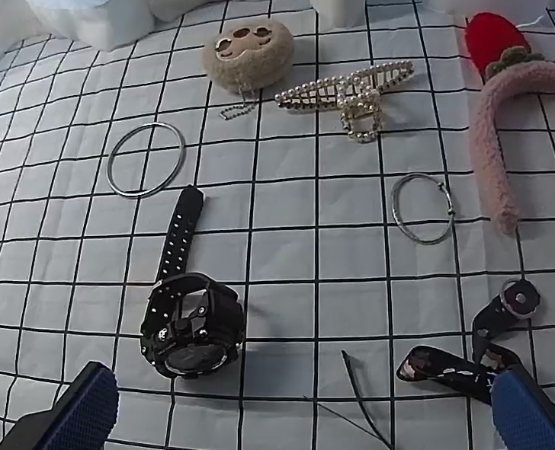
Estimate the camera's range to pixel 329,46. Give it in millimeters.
about 400 millimeters

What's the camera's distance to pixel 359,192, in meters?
about 0.333 meters

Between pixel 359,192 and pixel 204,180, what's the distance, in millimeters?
about 120 millimeters

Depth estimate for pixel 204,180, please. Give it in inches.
about 14.3 inches

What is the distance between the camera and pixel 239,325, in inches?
about 11.0 inches

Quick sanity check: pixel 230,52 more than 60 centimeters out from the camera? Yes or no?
no

